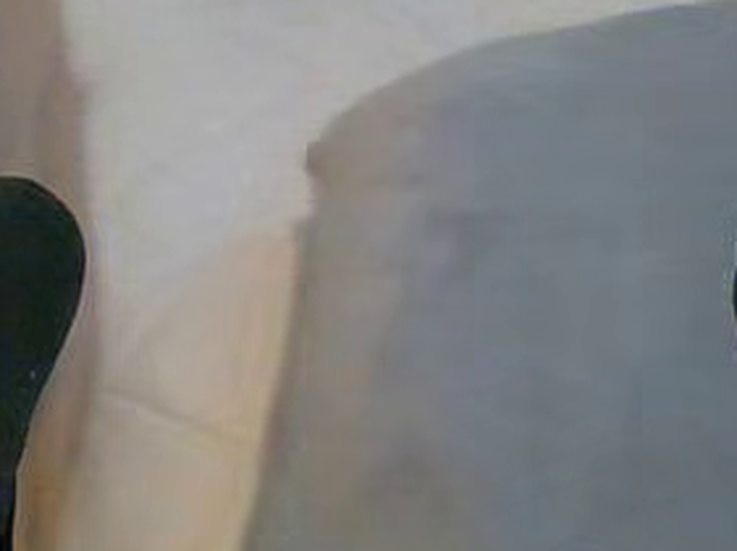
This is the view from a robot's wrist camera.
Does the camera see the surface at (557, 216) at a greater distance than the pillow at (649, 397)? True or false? True.
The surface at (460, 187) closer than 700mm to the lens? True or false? True.
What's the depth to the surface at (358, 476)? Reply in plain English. Around 260mm.
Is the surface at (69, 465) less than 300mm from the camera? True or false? False.
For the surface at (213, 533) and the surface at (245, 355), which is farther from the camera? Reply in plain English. The surface at (245, 355) is deeper.
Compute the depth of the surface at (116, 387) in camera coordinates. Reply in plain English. It's about 463mm away.
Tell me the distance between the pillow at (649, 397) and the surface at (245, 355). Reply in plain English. Estimated: 251mm.
